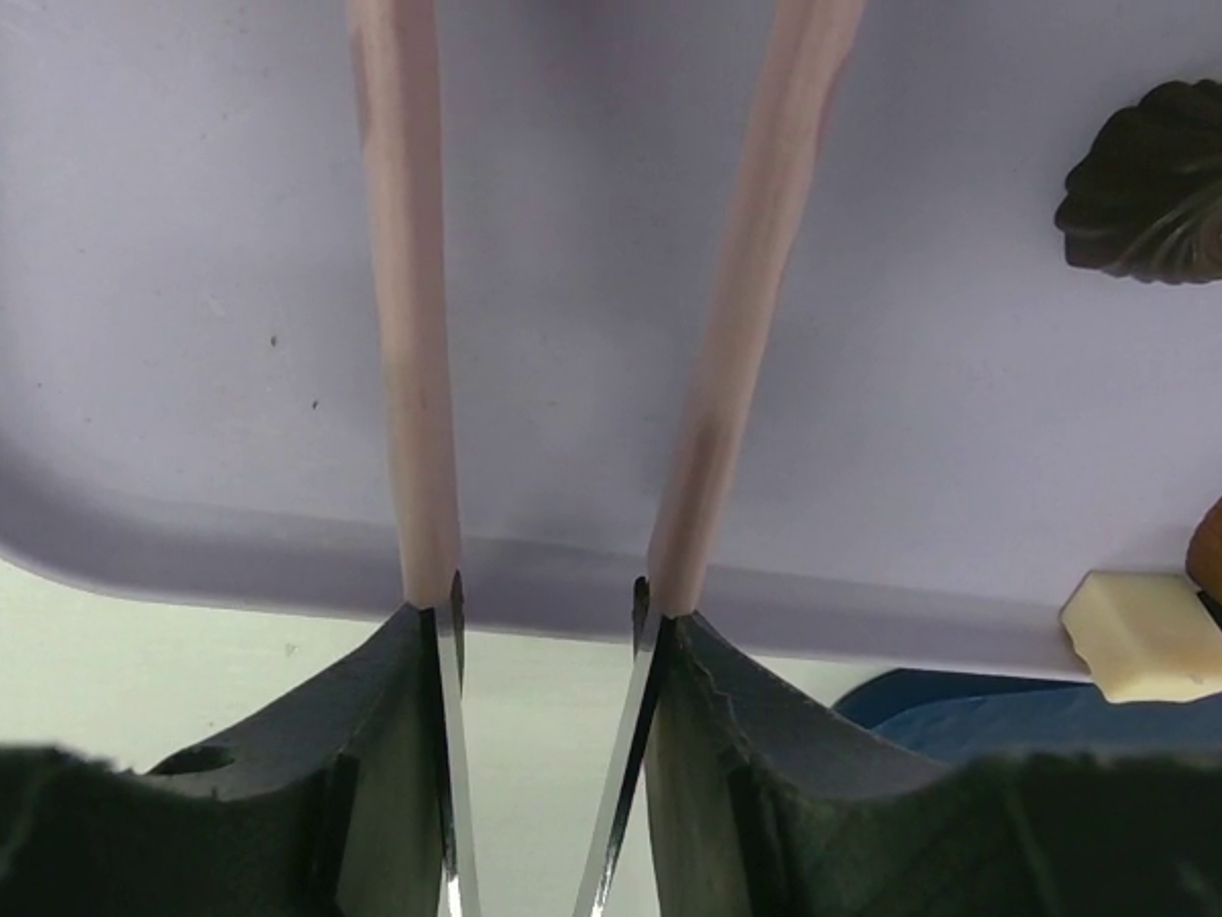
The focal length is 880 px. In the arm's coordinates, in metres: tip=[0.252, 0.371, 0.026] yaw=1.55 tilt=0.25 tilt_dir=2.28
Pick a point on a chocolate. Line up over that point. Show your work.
Chocolate: at (1186, 188)
Spot straight below the gripper: (531, 531)
Offset right in the image ≈ 0.087 m
Offset up in the image ≈ 0.065 m
Image right, in the arm's axes = (cos(yaw), sin(yaw)) = (cos(1.55), sin(1.55)) = (0.021, 1.000)
Image up, in the arm's axes = (-sin(yaw), cos(yaw)) = (-1.000, 0.021)
Move = offset right × image right + offset up × image up = 0.087 × (0.021, 1.000) + 0.065 × (-1.000, 0.021) = (-0.063, 0.088) m
Target = tip + move = (0.252, 0.371) + (-0.063, 0.088) = (0.189, 0.459) m
Length of the move = √((-0.063)² + 0.088²) = 0.108 m
Lined up already (within 0.02 m)? 0.108 ≥ 0.02, so no
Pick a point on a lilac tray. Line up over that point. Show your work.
Lilac tray: at (88, 172)
Spot straight below the gripper: (531, 531)
Offset right in the image ≈ -0.054 m
Offset up in the image ≈ 0.070 m
Image right, in the arm's axes = (cos(yaw), sin(yaw)) = (cos(1.55), sin(1.55)) = (0.021, 1.000)
Image up, in the arm's axes = (-sin(yaw), cos(yaw)) = (-1.000, 0.021)
Move = offset right × image right + offset up × image up = -0.054 × (0.021, 1.000) + 0.070 × (-1.000, 0.021) = (-0.071, -0.053) m
Target = tip + move = (0.252, 0.371) + (-0.071, -0.053) = (0.181, 0.318) m
Length of the move = √((-0.071)² + (-0.053)²) = 0.089 m
Lined up already (within 0.02 m)? 0.089 ≥ 0.02, so no
